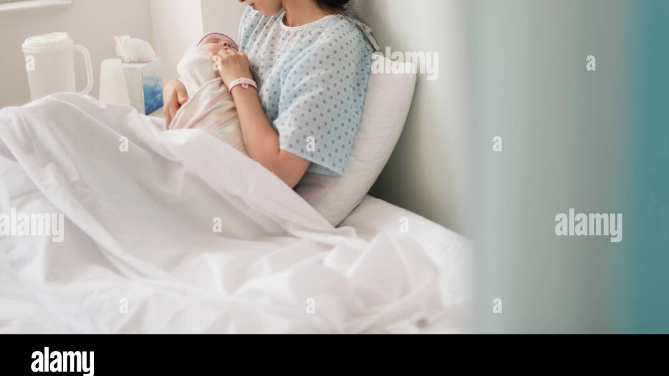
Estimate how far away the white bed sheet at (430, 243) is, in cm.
120.2
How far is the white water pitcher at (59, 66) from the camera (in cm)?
193.2
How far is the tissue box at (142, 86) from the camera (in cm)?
194.4
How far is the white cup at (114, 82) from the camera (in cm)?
191.6
